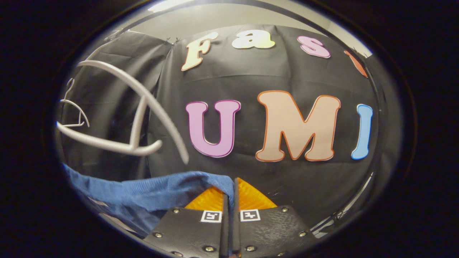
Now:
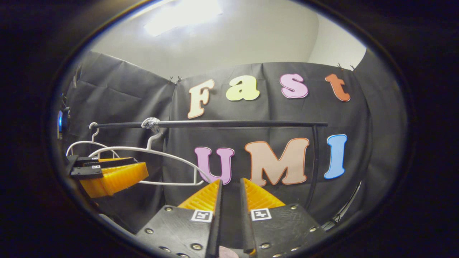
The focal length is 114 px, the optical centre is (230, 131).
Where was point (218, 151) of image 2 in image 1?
[217, 105]
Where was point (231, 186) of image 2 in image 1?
[232, 159]
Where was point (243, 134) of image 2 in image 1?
[255, 82]
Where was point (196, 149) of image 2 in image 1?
[188, 106]
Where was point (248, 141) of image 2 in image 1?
[263, 90]
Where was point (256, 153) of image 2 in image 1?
[274, 108]
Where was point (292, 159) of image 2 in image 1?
[321, 123]
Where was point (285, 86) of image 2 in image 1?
[304, 44]
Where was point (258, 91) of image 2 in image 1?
[273, 42]
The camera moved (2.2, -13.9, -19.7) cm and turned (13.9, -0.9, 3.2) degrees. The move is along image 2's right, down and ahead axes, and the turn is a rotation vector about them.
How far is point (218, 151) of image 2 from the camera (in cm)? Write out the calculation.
Match in image 1: (217, 105)
Lens distortion: too large to triangulate
Depth by eye ≈ 68.6 cm
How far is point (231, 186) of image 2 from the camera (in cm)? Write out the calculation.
Match in image 1: (232, 159)
Lens distortion: too large to triangulate
Depth by eye ≈ 60.8 cm
